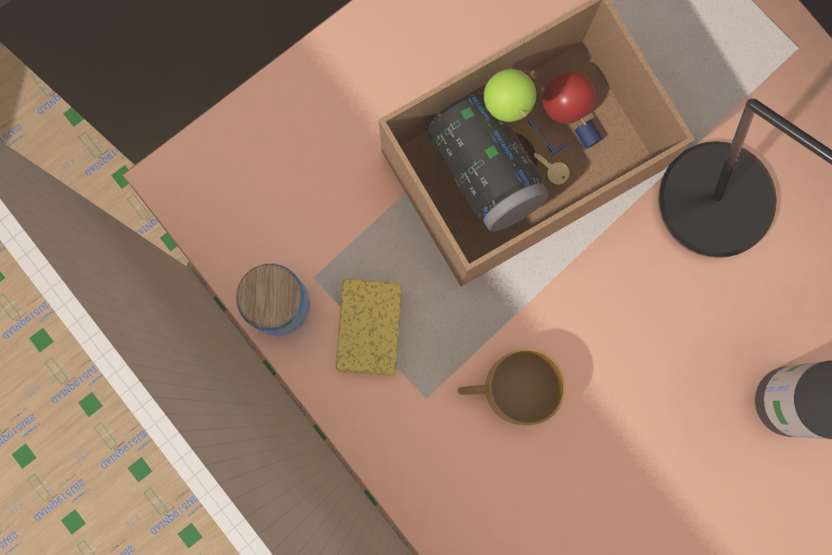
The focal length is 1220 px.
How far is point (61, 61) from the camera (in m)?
1.617
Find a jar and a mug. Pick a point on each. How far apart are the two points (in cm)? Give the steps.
Jar: pixel (487, 162), depth ≈ 140.6 cm
Mug: pixel (523, 387), depth ≈ 152.2 cm
Offset in the image plane ≈ 27.4 cm
Depth offset = 152.2 − 140.6 = 11.6 cm
Straight-line distance = √(offset in the image plane² + depth offset²) = √(27.4² + 11.6²) = 29.8 cm
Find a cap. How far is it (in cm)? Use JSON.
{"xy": [588, 134], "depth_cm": 153.2}
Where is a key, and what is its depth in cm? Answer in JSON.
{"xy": [555, 170], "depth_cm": 149.6}
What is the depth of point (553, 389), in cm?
152.1
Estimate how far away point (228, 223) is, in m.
1.546
